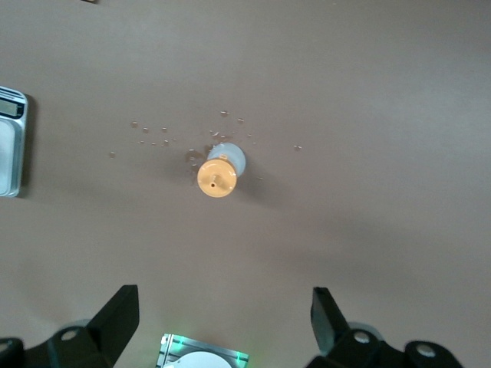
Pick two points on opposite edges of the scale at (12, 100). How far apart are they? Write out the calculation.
Real span ≈ 19.7 cm
Edge pixels: (13, 90), (13, 196)
Apparent span = 196 - 90 = 106 px
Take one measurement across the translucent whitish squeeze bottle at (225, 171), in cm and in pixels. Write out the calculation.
Real span ≈ 4.8 cm
Edge pixels: (206, 161), (237, 178)
Apparent span = √((237 - 206)² + (178 - 161)²) = 35 px
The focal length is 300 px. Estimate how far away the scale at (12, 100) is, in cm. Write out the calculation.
Depth = focal length × real span / apparent span = 300 × 19.7 / 106 = 55.8 cm
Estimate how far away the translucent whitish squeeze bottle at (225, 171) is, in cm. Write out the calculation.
Depth = focal length × real span / apparent span = 300 × 4.8 / 35 = 41.1 cm
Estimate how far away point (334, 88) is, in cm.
52.0
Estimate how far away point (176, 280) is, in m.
0.622
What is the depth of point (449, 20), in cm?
48.9
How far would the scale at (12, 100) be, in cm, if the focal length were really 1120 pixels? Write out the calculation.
Depth = focal length × real span / apparent span = 1120 × 19.7 / 106 = 208.2 cm
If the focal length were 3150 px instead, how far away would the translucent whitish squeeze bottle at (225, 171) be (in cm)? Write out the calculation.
Depth = focal length × real span / apparent span = 3150 × 4.8 / 35 = 432.0 cm
